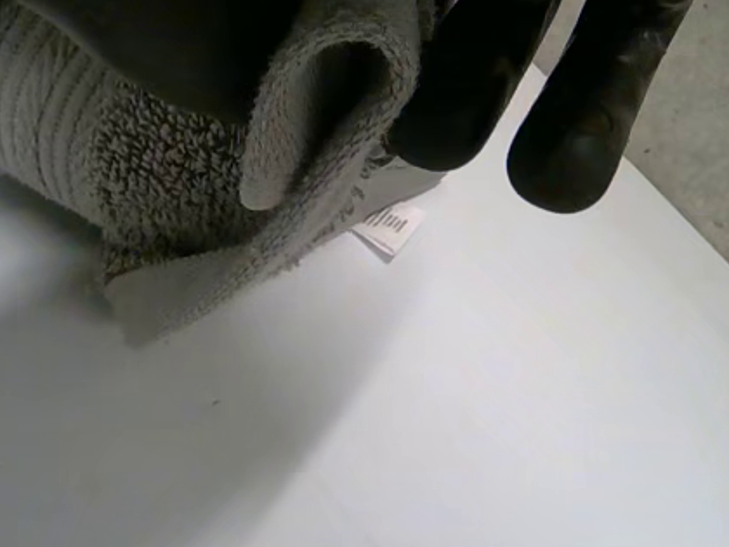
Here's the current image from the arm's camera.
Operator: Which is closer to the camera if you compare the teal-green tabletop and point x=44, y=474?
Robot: I can't see the teal-green tabletop here.
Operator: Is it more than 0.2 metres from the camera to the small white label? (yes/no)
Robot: yes
